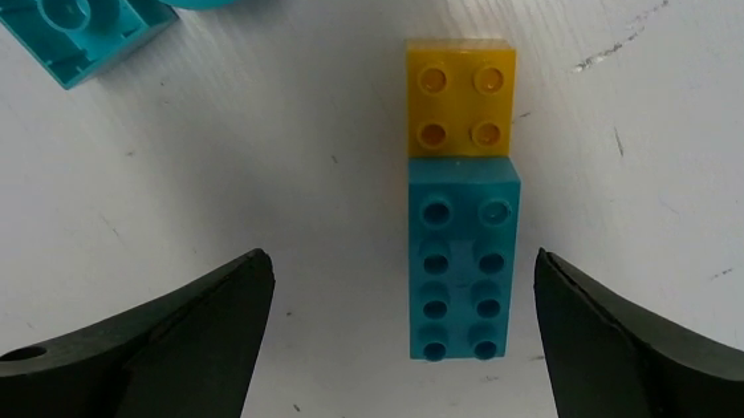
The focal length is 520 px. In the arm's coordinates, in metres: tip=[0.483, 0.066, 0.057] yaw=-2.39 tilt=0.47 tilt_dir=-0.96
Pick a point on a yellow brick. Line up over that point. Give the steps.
Yellow brick: at (460, 81)
Where the gripper would land: (402, 254)
Offset right in the picture ≈ 0.018 m
Offset up in the picture ≈ 0.047 m
Picture right, in the arm's axes = (cos(yaw), sin(yaw)) = (cos(-2.39), sin(-2.39)) = (-0.731, -0.683)
Picture up, in the arm's axes = (-sin(yaw), cos(yaw)) = (0.683, -0.731)
Move = offset right * picture right + offset up * picture up = 0.018 * (-0.731, -0.683) + 0.047 * (0.683, -0.731) = (0.019, -0.047) m
Target = tip + move = (0.483, 0.066) + (0.019, -0.047) = (0.502, 0.019) m
Length of the move = sqrt(0.019^2 + (-0.047)^2) = 0.051 m
Lined up to begin with (within 0.02 m)? 0.051 >= 0.02, so no
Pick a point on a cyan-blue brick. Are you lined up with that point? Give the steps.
Cyan-blue brick: at (464, 198)
Where the gripper would land: (402, 254)
Offset right in the picture ≈ 0.017 m
Offset up in the picture ≈ 0.018 m
Picture right, in the arm's axes = (cos(yaw), sin(yaw)) = (cos(-2.39), sin(-2.39)) = (-0.731, -0.683)
Picture up, in the arm's axes = (-sin(yaw), cos(yaw)) = (0.683, -0.731)
Move = offset right * picture right + offset up * picture up = 0.017 * (-0.731, -0.683) + 0.018 * (0.683, -0.731) = (0.000, -0.025) m
Target = tip + move = (0.483, 0.066) + (0.000, -0.025) = (0.483, 0.041) m
Length of the move = sqrt(0.000^2 + (-0.025)^2) = 0.025 m
Lined up (within 0.02 m)? 0.025 >= 0.02, so no
